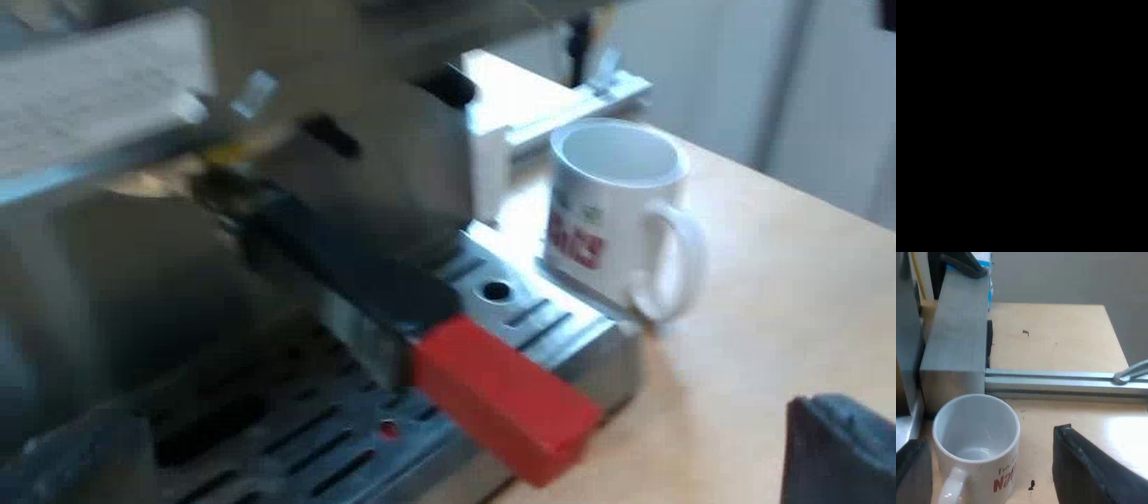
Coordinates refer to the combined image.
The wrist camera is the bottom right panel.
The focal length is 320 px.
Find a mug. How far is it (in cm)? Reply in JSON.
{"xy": [978, 430], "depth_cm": 35.0}
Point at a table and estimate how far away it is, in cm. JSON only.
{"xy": [1059, 341], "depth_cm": 55.0}
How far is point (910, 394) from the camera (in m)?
0.359
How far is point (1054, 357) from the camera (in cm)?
51.9
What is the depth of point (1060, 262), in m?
1.037
